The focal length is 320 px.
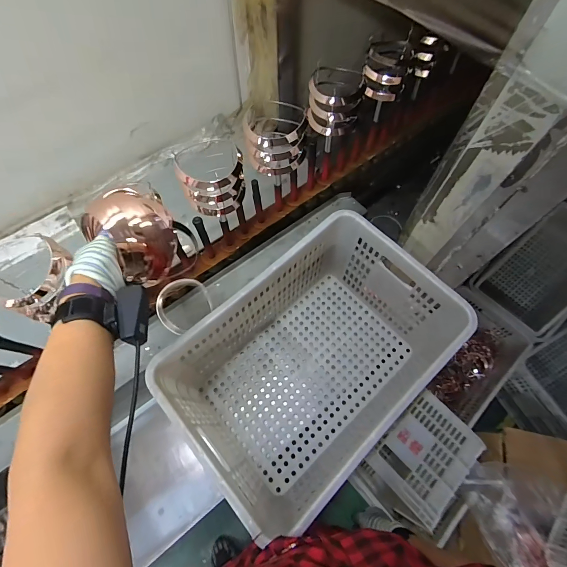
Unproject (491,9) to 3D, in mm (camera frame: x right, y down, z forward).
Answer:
(255, -336, 389)

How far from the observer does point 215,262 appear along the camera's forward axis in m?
0.735

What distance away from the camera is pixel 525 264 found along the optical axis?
1486mm

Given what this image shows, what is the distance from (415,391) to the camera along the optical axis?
1.816 ft

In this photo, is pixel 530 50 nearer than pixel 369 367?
Yes

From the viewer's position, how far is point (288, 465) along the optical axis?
718 mm

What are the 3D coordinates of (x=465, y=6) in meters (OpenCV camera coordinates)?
(0.236, -0.359, 0.411)

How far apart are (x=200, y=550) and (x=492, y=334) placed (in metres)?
1.460

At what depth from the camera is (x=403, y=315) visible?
2.548 ft

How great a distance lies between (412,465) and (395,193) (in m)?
0.840

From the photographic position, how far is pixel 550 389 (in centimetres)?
141.5

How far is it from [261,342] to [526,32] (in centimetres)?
73.2

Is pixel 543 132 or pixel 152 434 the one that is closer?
pixel 543 132

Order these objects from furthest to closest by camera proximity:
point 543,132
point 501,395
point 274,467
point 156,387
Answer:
point 501,395 > point 274,467 > point 156,387 > point 543,132

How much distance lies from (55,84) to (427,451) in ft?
4.281

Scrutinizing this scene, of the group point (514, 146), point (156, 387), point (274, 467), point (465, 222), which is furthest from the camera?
point (274, 467)

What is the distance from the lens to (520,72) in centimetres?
39.6

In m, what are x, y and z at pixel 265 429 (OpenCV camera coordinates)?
(-0.043, 0.348, 0.757)

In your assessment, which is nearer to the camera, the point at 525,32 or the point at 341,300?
the point at 525,32

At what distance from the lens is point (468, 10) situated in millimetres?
410

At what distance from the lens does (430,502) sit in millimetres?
823

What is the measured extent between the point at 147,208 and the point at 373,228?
17.10 inches

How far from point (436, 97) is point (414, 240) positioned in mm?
498
